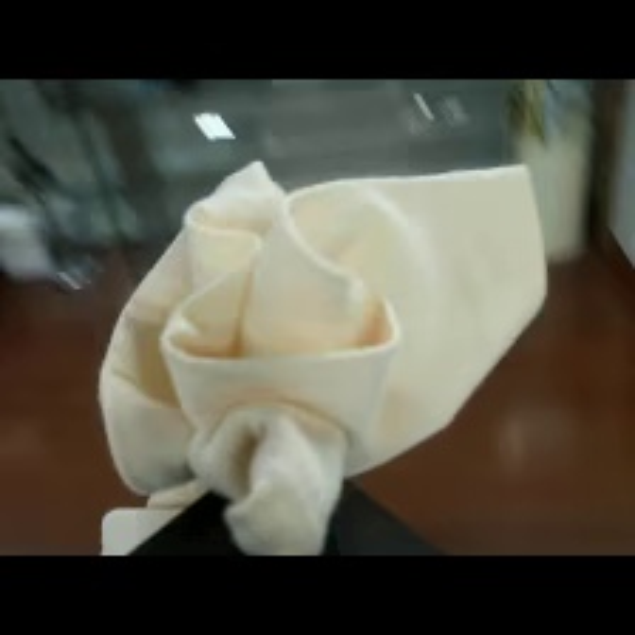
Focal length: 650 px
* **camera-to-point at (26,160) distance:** 2.8 metres
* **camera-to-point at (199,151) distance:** 3.0 metres
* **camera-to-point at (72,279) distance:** 2.7 metres
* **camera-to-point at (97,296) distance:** 2.6 metres
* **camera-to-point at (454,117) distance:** 2.8 metres
